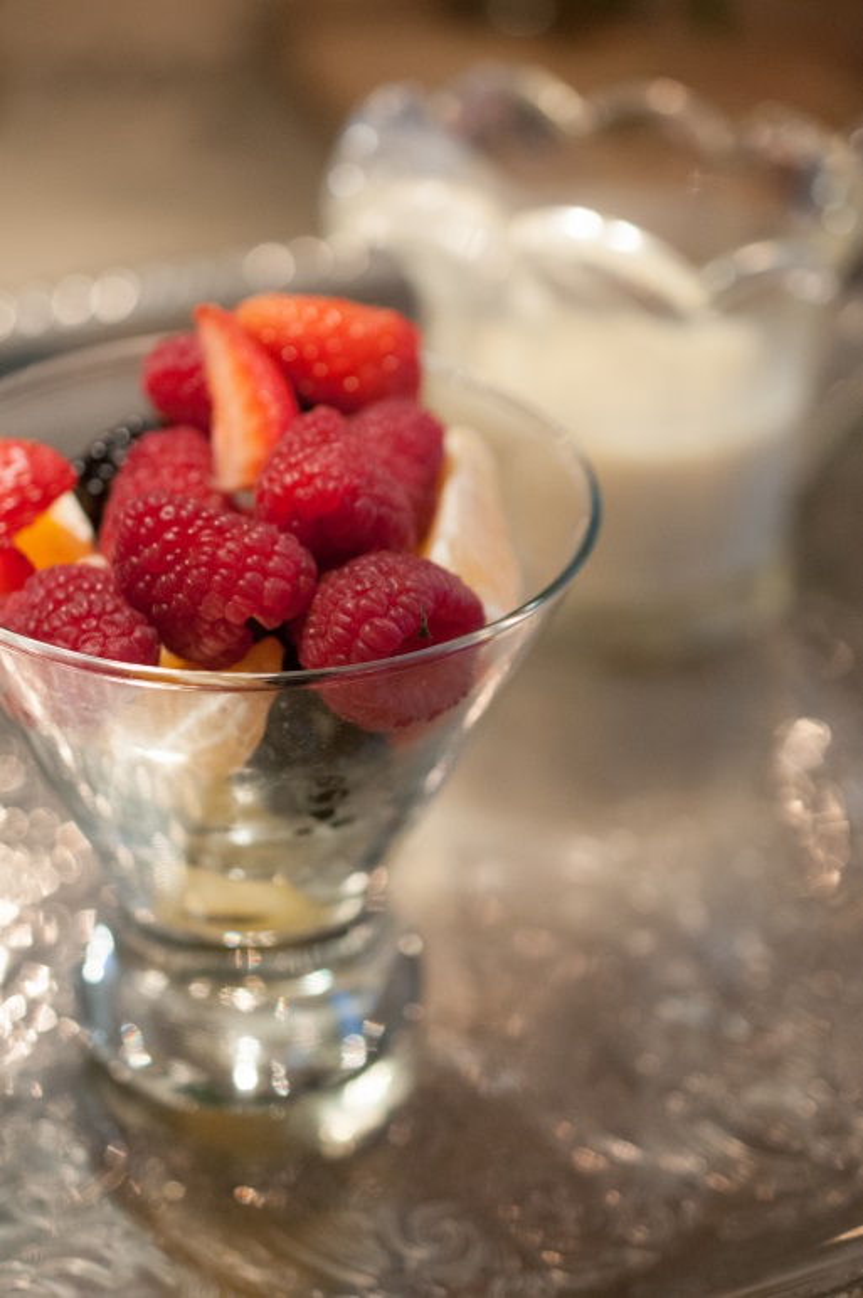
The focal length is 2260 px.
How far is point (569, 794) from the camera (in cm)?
33.4
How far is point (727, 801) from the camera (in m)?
0.333
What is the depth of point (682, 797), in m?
0.334
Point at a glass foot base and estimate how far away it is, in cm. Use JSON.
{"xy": [259, 1026], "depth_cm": 28.9}
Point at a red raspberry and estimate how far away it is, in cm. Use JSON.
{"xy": [207, 575], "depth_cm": 24.4}
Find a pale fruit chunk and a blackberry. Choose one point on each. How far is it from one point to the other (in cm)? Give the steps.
Pale fruit chunk: pixel (475, 523), depth ≈ 27.4 cm
Blackberry: pixel (105, 463), depth ≈ 28.0 cm
Gap in the image plane ≈ 4.6 cm
Depth gap = 28.0 - 27.4 = 0.6 cm
Total distance = √(gap in the image plane² + depth gap²) = √(4.6² + 0.6²) = 4.6 cm
